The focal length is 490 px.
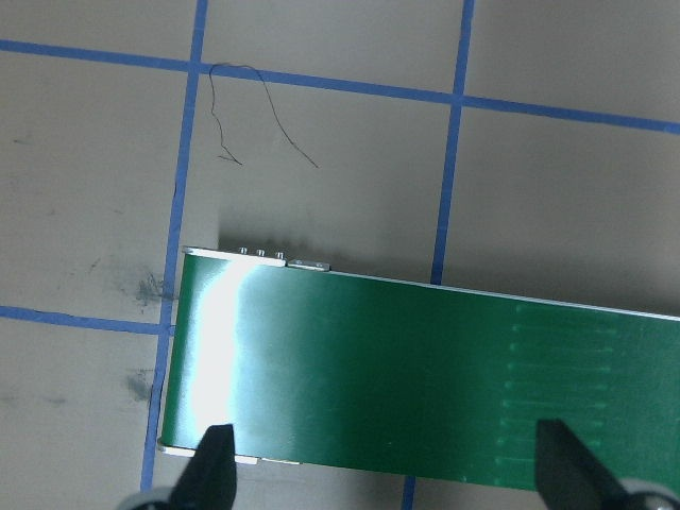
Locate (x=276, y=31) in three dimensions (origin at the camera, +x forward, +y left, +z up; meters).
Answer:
(0.449, 0.063, 0.202)

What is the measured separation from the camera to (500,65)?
1.485 ft

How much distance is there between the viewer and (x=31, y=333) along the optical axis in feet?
1.474

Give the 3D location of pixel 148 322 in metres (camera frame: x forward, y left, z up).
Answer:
(0.451, 0.182, -0.065)

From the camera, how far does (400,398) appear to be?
15.19 inches

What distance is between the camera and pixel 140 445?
1.484 feet

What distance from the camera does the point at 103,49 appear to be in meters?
0.447

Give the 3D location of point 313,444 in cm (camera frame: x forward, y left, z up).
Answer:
(38.5, 2.5, -15.1)

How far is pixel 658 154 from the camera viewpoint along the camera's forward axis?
0.456 meters

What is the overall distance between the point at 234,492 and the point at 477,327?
27.7cm

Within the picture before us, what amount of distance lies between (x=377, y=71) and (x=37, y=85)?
0.311 m

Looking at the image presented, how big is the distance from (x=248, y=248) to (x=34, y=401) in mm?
242

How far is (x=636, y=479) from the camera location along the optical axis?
391mm

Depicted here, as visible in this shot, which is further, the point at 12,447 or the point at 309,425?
the point at 12,447

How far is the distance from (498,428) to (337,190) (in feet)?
0.797

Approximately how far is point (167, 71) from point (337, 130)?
0.538 ft

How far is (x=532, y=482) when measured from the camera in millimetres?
386

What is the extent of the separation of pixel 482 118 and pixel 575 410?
10.36 inches

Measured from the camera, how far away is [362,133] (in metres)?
0.452

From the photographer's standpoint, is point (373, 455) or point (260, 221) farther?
point (260, 221)
